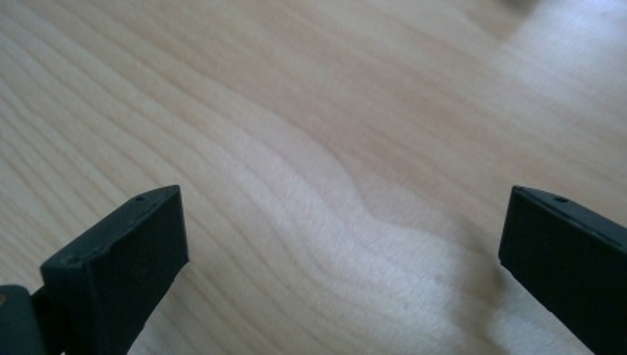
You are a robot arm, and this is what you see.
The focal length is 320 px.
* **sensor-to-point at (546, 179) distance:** 11.3cm
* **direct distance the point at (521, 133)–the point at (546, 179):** 1.9cm
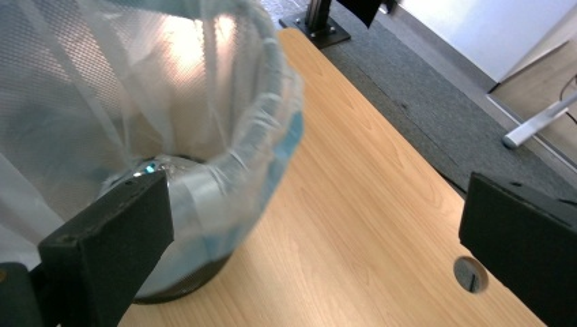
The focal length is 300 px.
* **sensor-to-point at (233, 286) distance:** 35.6cm
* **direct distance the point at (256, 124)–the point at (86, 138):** 27.0cm
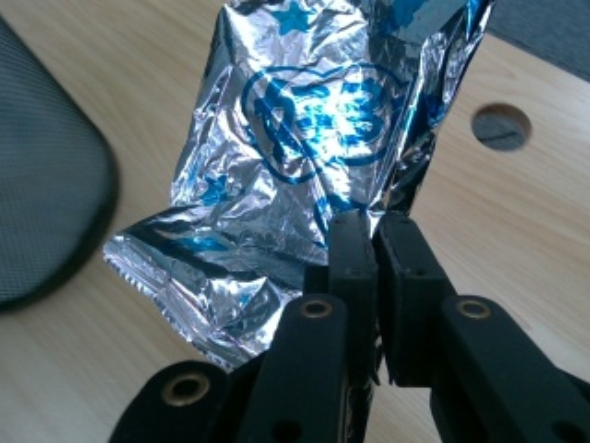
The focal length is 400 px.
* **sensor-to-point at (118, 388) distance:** 28.5cm
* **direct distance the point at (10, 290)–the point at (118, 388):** 10.2cm
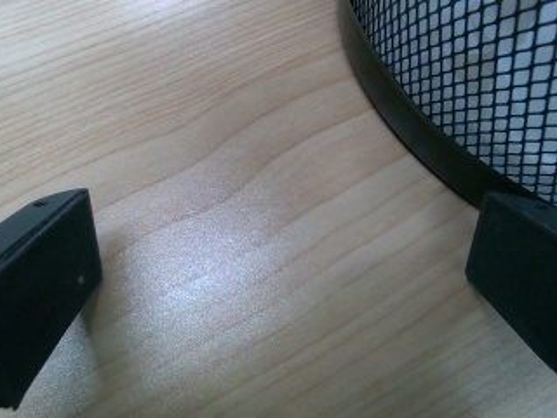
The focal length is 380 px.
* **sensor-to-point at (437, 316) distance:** 10.9cm
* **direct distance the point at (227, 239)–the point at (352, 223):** 3.9cm
